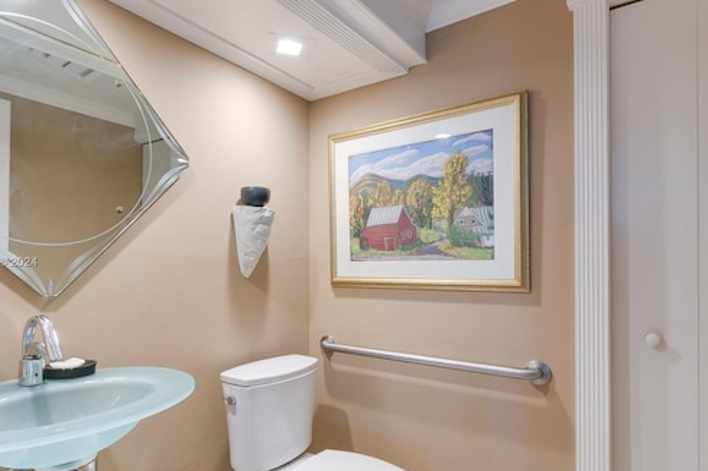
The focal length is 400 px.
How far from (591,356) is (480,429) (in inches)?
19.4

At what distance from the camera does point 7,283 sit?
99 centimetres

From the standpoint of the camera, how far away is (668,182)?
1.37 m

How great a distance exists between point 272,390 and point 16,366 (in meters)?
0.80

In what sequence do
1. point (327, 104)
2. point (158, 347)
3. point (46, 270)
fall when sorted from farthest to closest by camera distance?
point (327, 104) → point (158, 347) → point (46, 270)

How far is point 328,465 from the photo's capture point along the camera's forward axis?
4.55 feet

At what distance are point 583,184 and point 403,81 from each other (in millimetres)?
844

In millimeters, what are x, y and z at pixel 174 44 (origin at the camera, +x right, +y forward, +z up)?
(-664, 1455, 696)

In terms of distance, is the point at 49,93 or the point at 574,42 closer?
the point at 49,93

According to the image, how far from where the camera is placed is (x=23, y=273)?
1.01m

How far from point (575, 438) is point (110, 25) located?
2.06 m

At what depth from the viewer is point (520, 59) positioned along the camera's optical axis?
5.20 feet

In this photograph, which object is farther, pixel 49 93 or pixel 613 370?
pixel 613 370

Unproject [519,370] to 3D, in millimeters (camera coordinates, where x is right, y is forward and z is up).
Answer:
(588, 1477, -492)

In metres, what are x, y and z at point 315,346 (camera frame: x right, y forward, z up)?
(-0.20, 1.98, -0.56)

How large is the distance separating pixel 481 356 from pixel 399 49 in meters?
1.25

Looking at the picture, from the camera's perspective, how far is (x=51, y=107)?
3.67ft

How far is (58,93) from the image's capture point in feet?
3.74

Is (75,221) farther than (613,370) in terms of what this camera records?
No

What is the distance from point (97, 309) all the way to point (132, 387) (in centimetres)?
29

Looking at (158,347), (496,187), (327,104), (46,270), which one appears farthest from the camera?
(327,104)

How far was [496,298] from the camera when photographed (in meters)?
1.58

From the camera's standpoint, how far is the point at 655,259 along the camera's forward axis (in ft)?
4.50
